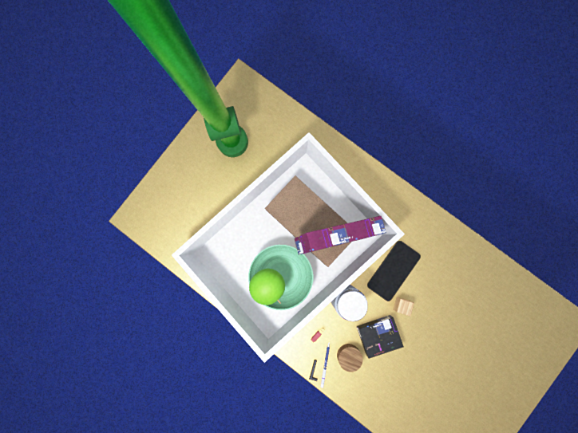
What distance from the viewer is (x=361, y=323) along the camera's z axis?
0.831 meters

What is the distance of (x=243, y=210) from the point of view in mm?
849

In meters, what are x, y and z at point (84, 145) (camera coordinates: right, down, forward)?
(-1.068, -0.371, 1.741)

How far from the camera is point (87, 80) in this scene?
176.8 centimetres

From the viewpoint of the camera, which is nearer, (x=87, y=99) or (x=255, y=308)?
(x=255, y=308)

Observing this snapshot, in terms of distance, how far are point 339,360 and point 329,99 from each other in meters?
1.349

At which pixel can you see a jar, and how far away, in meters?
(350, 304), 0.716 meters

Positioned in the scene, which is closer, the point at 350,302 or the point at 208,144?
the point at 350,302

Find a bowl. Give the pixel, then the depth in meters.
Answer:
(290,272), 0.834 meters

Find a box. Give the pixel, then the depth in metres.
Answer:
(306, 215), 0.793 metres

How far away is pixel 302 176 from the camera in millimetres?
856

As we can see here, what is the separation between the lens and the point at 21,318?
1.675 meters

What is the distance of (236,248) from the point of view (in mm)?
842

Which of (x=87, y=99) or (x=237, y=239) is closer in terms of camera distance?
(x=237, y=239)

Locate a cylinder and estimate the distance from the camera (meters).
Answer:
[350, 357], 0.798 meters

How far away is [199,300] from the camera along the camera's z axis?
168.1 cm

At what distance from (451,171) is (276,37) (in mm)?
1133

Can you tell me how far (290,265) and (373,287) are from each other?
0.206m

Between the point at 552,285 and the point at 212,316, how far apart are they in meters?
1.668

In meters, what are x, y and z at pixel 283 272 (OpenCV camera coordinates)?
(-0.015, 0.137, 0.834)

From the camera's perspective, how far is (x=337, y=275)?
83.7 cm
